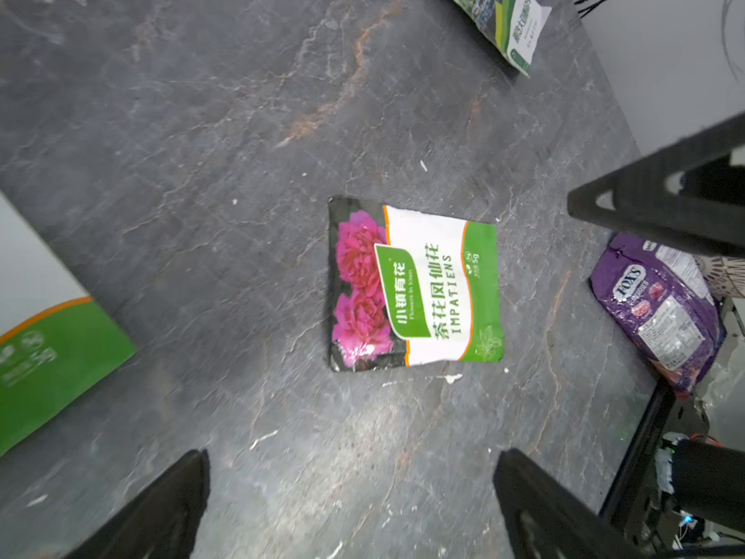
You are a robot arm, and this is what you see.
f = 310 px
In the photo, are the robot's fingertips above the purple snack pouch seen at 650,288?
No.

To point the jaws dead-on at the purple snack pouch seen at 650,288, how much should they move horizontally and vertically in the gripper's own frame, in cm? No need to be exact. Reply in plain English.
Go 30cm to the right and 6cm down.

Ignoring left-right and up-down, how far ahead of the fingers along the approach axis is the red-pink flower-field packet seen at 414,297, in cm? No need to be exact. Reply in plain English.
About 12cm along the axis.

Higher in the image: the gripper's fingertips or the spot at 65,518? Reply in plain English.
In the image, the gripper's fingertips appear higher than the spot at 65,518.

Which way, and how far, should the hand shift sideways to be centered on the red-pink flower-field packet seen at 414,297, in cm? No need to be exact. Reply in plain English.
4cm to the right, more or less.

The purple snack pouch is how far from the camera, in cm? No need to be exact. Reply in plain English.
That's 31cm.

